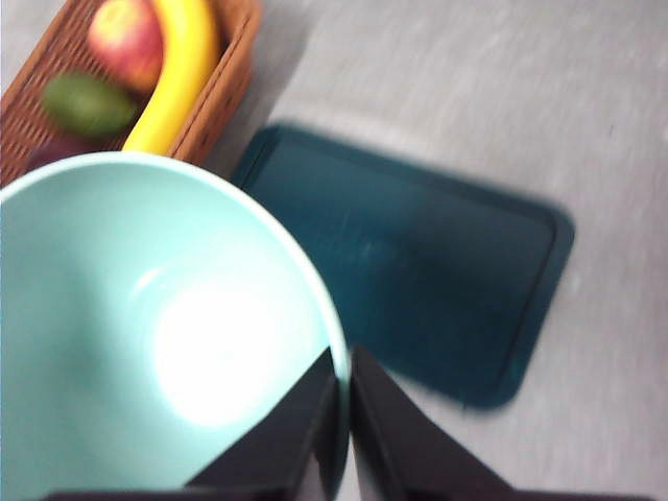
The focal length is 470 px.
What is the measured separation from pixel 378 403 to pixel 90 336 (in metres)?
0.12

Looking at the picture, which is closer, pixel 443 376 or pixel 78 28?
pixel 443 376

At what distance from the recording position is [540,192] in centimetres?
35.2

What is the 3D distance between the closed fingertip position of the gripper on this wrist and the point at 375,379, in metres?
0.02

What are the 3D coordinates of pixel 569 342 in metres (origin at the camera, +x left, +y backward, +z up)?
(-0.153, -0.318, -0.063)

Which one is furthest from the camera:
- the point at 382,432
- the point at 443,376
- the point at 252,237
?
the point at 443,376

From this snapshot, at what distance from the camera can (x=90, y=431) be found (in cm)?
15.9

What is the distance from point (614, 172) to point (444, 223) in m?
0.13

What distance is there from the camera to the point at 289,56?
0.44m

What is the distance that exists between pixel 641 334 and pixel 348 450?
0.28m

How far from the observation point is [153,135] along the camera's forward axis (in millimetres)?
376

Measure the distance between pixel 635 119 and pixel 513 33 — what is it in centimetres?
12.1

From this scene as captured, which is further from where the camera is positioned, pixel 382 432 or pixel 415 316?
pixel 415 316

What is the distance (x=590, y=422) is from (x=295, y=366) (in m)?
0.24

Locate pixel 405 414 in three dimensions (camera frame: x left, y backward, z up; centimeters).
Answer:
(-1.1, -8.6, -3.0)

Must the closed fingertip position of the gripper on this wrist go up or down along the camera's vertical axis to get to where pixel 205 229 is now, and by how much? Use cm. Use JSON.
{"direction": "up", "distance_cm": 3.6}

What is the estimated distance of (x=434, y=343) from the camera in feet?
1.09

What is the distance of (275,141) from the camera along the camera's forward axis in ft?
1.34

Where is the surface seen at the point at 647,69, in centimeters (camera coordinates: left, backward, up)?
(-23.7, -36.5, 13.9)

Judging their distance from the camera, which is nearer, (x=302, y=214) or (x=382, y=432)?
(x=382, y=432)

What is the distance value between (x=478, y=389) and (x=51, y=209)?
273 millimetres

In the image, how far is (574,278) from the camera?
0.33m

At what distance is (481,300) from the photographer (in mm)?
335

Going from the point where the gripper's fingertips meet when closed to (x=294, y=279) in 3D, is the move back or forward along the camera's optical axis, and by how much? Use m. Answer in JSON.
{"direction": "forward", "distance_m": 0.029}

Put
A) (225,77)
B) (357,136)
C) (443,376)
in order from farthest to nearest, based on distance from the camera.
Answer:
(357,136) → (225,77) → (443,376)

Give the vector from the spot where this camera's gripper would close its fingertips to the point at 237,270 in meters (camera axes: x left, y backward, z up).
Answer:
(0.037, -0.038, 0.022)

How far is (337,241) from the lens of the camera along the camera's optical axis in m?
0.37
